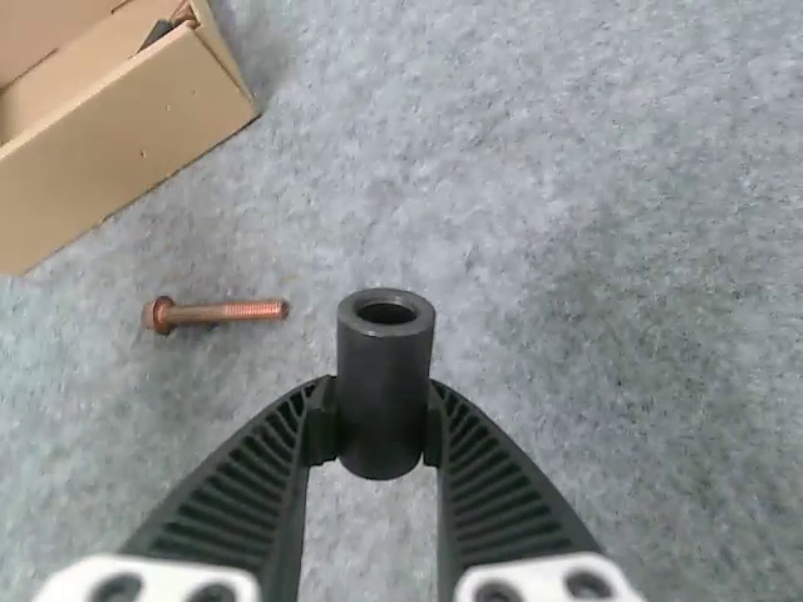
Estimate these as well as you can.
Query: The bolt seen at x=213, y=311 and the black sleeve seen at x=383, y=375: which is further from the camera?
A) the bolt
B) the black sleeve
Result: A
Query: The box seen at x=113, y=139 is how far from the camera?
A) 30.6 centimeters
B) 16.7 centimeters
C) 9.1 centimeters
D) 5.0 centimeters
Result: A
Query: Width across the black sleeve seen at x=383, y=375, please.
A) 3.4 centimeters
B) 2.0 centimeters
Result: B
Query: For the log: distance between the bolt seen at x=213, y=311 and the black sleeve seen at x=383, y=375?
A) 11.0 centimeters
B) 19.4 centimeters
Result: B
